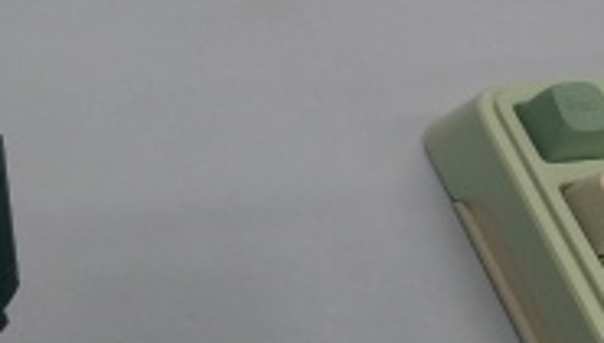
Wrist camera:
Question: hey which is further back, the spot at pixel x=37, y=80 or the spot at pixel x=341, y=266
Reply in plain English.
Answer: It's the spot at pixel x=37, y=80.

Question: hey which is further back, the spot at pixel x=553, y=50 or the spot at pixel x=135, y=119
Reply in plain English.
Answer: It's the spot at pixel x=553, y=50.

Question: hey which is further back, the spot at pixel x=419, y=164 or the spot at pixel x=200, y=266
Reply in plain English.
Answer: It's the spot at pixel x=419, y=164.

